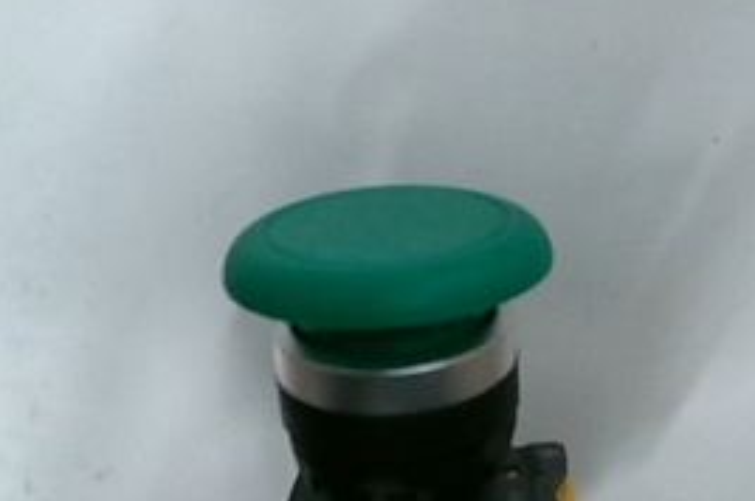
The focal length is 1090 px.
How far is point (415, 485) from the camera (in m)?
0.126
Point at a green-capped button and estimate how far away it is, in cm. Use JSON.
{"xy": [401, 263], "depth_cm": 12.3}
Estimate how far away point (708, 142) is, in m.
0.223
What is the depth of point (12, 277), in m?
0.224
